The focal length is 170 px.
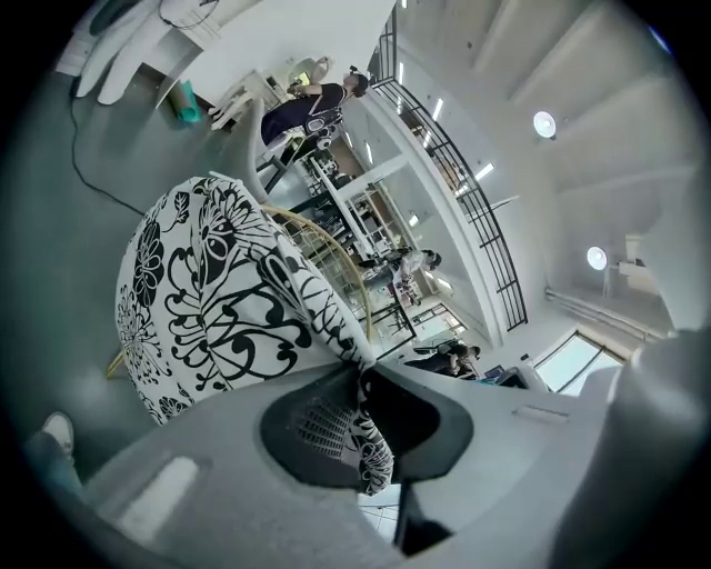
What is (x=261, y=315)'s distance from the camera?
103 mm

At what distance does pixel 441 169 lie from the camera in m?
3.271

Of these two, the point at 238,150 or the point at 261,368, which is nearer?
the point at 261,368

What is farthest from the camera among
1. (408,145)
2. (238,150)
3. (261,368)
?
(408,145)

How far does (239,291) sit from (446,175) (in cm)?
459.2

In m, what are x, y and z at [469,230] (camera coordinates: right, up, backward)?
(2.388, 1.083, -3.105)

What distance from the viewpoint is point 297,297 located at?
0.331 ft

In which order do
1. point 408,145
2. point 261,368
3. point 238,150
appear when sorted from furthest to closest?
1. point 408,145
2. point 238,150
3. point 261,368

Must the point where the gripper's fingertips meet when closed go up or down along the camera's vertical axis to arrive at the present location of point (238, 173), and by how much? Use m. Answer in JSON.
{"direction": "up", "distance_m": 0.342}

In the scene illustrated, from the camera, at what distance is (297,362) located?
0.102 metres

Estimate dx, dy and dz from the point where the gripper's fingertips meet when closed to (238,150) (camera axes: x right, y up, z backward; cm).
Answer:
(-31.8, 39.6, -20.7)

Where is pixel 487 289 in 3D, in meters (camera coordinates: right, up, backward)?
(2.968, -0.184, -3.273)

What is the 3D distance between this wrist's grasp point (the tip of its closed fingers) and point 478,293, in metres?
4.289

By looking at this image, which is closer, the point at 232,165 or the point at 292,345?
the point at 292,345

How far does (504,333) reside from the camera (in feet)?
11.076

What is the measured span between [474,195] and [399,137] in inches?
84.39

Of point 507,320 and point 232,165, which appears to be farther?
point 507,320

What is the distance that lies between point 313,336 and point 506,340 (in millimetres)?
5323

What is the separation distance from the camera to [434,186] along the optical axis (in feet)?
10.165

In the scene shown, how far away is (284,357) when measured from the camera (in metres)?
0.102

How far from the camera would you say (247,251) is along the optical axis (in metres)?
0.107

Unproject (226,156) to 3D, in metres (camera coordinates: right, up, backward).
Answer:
(-0.373, 0.358, -0.339)

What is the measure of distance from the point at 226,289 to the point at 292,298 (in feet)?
0.180

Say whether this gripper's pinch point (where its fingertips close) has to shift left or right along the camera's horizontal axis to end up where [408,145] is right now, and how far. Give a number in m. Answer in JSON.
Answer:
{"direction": "right", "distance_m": 1.111}

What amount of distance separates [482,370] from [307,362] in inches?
191.43

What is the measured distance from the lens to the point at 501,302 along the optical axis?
3497mm
